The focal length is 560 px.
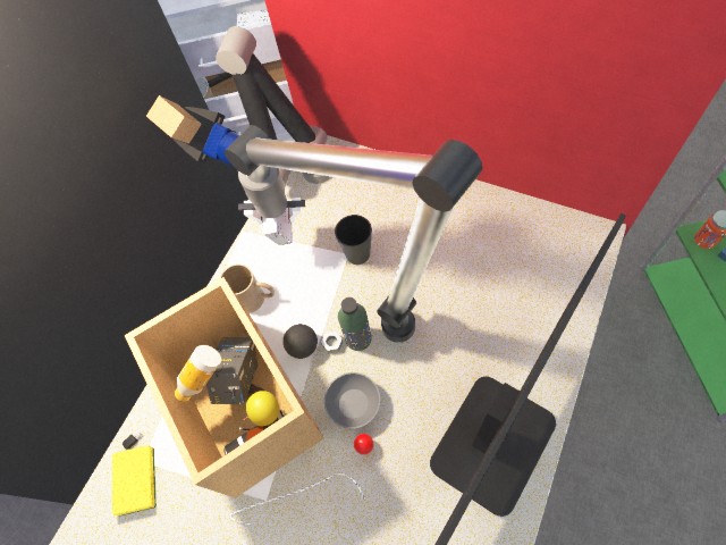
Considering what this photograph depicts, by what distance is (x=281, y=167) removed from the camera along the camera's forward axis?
83.1 cm

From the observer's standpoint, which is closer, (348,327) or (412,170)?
(412,170)

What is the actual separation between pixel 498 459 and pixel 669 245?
55.10 inches

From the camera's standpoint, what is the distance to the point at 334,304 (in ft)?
4.061

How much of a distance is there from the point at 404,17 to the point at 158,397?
2.624 ft

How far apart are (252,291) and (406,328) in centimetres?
33.2

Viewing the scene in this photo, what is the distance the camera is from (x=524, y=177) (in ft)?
4.171

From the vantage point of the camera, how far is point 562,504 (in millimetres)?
1706

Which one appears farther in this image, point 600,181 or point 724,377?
point 724,377

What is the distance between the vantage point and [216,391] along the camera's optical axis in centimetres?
106.6

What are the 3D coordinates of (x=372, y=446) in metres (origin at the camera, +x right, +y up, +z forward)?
(0.018, -0.330, 1.069)

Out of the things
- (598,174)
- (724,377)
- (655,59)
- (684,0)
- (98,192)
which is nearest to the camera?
(684,0)

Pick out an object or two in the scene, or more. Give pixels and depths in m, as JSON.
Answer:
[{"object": "mug", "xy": [242, 281], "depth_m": 1.255}, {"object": "ball", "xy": [300, 341], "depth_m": 1.132}, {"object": "box", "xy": [233, 371], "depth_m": 1.050}]

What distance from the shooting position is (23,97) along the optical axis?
1.081 metres

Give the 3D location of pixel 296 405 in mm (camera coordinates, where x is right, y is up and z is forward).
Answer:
(-108, -217, 920)

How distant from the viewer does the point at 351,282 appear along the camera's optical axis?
4.131 ft

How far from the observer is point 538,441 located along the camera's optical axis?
1.062 meters

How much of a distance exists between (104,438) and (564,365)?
1.349 metres
